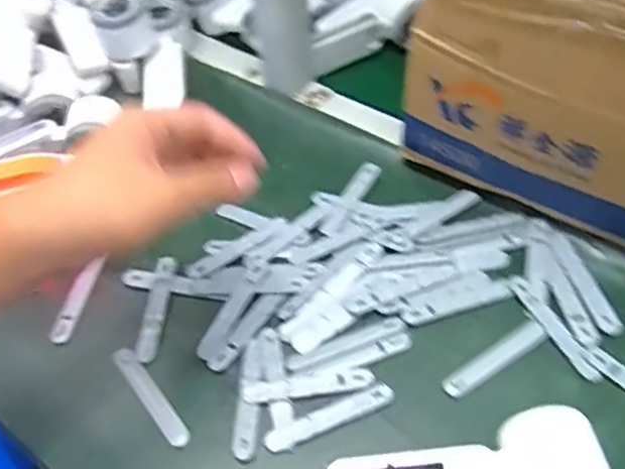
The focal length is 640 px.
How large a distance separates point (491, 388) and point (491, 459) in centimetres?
7.8

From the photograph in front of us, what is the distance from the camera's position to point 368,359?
0.483m

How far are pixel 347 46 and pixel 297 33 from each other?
0.215 ft

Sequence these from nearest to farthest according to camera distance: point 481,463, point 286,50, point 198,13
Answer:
point 481,463 → point 286,50 → point 198,13

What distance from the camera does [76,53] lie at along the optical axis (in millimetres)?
713

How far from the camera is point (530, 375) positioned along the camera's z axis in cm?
47.2

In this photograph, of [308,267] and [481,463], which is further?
[308,267]

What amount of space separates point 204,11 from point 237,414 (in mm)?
477

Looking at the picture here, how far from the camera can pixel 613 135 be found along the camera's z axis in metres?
0.434

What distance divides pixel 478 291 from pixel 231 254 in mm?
206

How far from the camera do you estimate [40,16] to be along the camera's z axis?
693mm

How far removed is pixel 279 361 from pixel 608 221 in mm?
277

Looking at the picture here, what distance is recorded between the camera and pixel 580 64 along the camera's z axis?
0.410 meters

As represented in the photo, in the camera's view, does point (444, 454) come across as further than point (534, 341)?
No

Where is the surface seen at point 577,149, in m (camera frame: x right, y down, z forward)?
(0.189, -0.060, 0.462)

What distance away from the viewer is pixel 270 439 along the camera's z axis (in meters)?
0.450

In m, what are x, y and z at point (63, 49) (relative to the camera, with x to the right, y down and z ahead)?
(-0.274, -0.203, 0.709)

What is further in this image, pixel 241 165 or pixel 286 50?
pixel 286 50

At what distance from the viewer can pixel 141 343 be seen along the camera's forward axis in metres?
0.502

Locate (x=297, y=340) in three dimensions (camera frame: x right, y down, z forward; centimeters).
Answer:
(-1.1, 8.2, 49.7)

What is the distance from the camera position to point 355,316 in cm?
50.5

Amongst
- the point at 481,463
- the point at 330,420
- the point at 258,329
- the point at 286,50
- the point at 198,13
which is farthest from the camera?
the point at 198,13

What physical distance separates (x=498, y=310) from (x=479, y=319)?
0.057 ft
